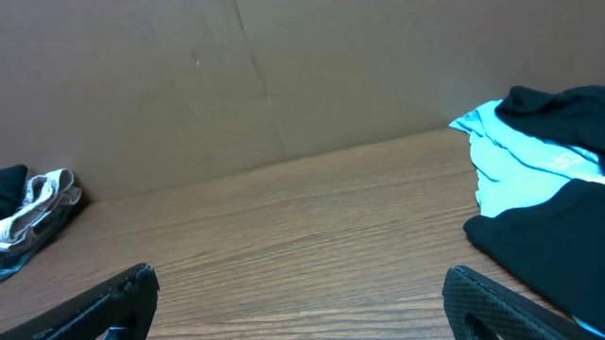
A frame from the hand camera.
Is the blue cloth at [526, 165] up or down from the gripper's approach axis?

down

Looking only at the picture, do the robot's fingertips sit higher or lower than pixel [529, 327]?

higher

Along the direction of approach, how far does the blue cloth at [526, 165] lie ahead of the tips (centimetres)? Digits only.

29.9

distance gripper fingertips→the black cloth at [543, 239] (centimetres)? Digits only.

31.5

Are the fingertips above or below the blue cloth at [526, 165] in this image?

below

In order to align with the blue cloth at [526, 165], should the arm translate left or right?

right

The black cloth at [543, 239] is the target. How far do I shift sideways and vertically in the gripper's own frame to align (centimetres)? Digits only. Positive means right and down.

[23.8, 11.6]

